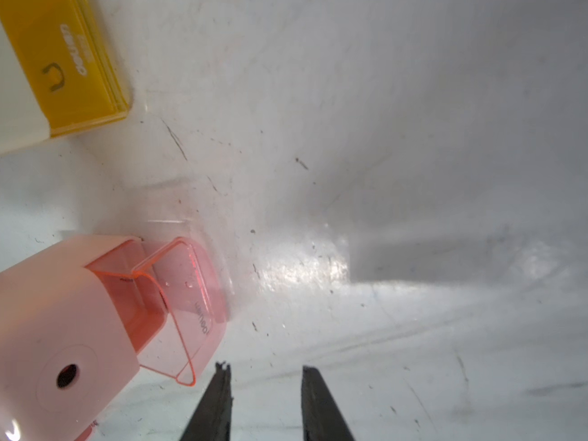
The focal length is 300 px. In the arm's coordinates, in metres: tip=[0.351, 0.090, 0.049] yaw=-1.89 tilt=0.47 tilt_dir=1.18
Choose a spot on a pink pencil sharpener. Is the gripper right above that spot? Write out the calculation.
Pink pencil sharpener: pixel (48, 337)
Going straight down, the gripper lands at: (307, 312)
Error right in the image ≈ -0.080 m
Error up in the image ≈ 0.002 m
Image right, in the arm's axes = (cos(yaw), sin(yaw)) = (cos(-1.89), sin(-1.89)) = (-0.314, -0.949)
Image up, in the arm's axes = (-sin(yaw), cos(yaw)) = (0.949, -0.314)
Move = error right × image right + error up × image up = -0.080 × (-0.314, -0.949) + 0.002 × (0.949, -0.314) = (0.027, 0.075) m
Target = tip + move = (0.351, 0.090) + (0.027, 0.075) = (0.378, 0.165) m
Length of the move = √(0.027² + 0.075²) = 0.080 m
Lined up (within 0.02 m)? 0.080 ≥ 0.02, so no
